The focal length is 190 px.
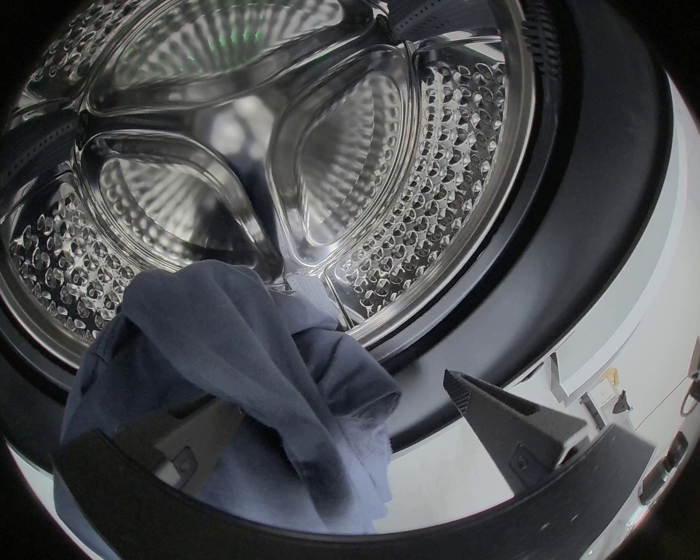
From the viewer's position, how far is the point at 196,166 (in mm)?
170

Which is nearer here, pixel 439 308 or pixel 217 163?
pixel 439 308

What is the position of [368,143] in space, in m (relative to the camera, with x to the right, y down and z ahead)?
(0.029, -0.203, 0.245)

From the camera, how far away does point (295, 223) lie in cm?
26.8

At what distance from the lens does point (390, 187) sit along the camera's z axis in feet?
0.873

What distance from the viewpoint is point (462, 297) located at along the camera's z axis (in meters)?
0.109

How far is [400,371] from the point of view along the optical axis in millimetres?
125

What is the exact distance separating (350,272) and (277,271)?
0.123 meters

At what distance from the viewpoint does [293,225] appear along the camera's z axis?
0.270 metres

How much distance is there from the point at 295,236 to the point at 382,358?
0.222 metres

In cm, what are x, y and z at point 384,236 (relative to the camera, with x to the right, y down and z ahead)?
(5.2, -6.4, 27.6)

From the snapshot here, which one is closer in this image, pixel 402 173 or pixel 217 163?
pixel 217 163

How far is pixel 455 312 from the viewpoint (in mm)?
113

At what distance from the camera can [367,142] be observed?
0.797 ft

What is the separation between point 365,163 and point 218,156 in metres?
0.205

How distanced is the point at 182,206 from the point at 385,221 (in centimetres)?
28.5

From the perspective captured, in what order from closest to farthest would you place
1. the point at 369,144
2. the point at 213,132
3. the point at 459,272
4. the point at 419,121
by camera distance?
the point at 459,272 → the point at 213,132 → the point at 419,121 → the point at 369,144

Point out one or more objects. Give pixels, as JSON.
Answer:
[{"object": "navy garment", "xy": [241, 364]}, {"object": "drum", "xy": [350, 147]}]
